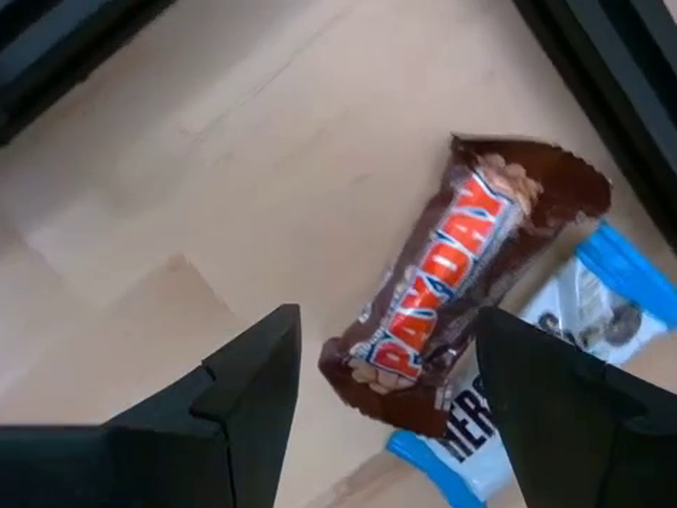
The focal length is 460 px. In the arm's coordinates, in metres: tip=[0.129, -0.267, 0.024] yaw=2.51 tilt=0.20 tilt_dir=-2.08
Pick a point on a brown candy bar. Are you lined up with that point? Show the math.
Brown candy bar: pixel (521, 186)
Where the gripper would land: (398, 312)
Error right in the image ≈ 0.032 m
Error up in the image ≈ 0.033 m
Image right, in the arm's axes = (cos(yaw), sin(yaw)) = (cos(2.51), sin(2.51)) = (-0.807, 0.590)
Image up, in the arm's axes = (-sin(yaw), cos(yaw)) = (-0.590, -0.807)
Move = error right * image right + error up * image up = 0.032 * (-0.807, 0.590) + 0.033 * (-0.590, -0.807) = (-0.045, -0.008) m
Target = tip + move = (0.129, -0.267) + (-0.045, -0.008) = (0.084, -0.275) m
Distance to move = sqrt((-0.045)^2 + (-0.008)^2) = 0.046 m
Lined up (within 0.02 m)? 0.046 >= 0.02, so no
